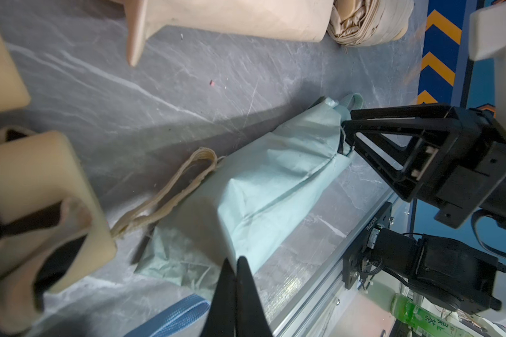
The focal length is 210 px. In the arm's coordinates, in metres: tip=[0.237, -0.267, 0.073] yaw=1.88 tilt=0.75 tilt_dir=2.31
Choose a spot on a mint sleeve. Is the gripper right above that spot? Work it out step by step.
Mint sleeve: pixel (255, 192)
Where the gripper would land: (179, 217)
Error right in the picture ≈ 0.032 m
Error up in the picture ≈ 0.020 m
Picture right, in the arm's axes = (cos(yaw), sin(yaw)) = (cos(1.88), sin(1.88)) = (-0.304, 0.953)
Picture up, in the arm's axes = (-sin(yaw), cos(yaw)) = (-0.953, -0.304)
Move = error right × picture right + error up × picture up = 0.032 × (-0.304, 0.953) + 0.020 × (-0.953, -0.304) = (-0.029, 0.024) m
Goal = tip + move = (0.237, -0.267) + (-0.029, 0.024) = (0.208, -0.243) m
Length of the move = √((-0.029)² + 0.024²) = 0.038 m
Lined up (within 0.02 m)? 0.038 ≥ 0.02, so no
